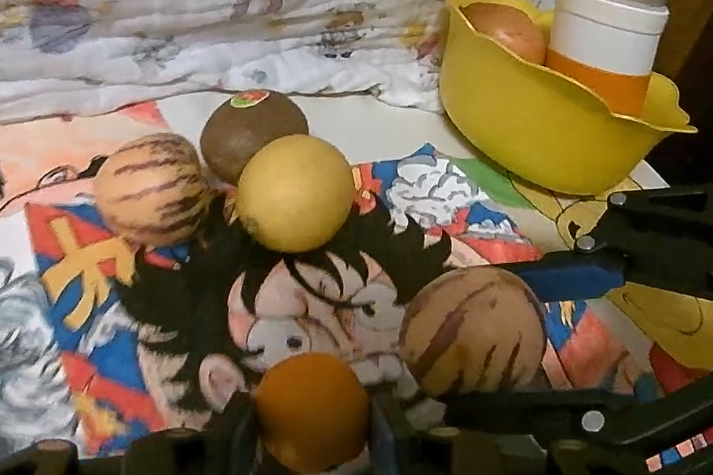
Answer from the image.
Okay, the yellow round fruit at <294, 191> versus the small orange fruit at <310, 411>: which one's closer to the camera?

small orange fruit

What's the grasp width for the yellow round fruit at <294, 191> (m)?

0.053

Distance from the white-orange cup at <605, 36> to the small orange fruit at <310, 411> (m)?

0.317

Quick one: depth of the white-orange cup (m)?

0.323

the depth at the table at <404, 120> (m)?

0.431

